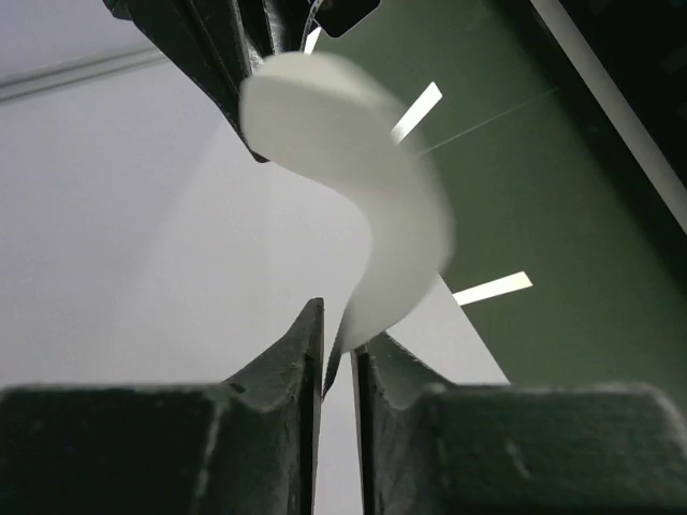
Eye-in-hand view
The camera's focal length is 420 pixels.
How far are the spot at (x=592, y=44) and the spot at (x=496, y=349) from each other, in metres? A rough figure will do. Return JSON. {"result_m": 1.15}
What's the range from the camera to the spot at (x=496, y=349), in metres? A rough figure will do. Return JSON. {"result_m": 1.06}
How far is the spot at (x=619, y=328) from where the picture was taken, in metres? A rough figure will do. Return JSON. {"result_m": 1.20}
Any idea how far the spot at (x=619, y=328) is from the spot at (x=286, y=296), in metres? A rough figure will do. Return JSON. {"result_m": 1.01}
Estimate the camera's range to the spot at (x=459, y=209). (Unit: metres) A rough figure will do. Return JSON. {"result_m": 1.13}
Which object, the spot at (x=41, y=288) or the spot at (x=538, y=172), has more distance to the camera? Return JSON. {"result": "spot at (x=538, y=172)"}
Of the spot at (x=286, y=296) and the spot at (x=592, y=44), is the latter farther from the camera? Return JSON. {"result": true}
How far does the spot at (x=538, y=172) sit from the spot at (x=41, y=288), in metres? A rough figure will do. Return JSON. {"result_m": 1.26}
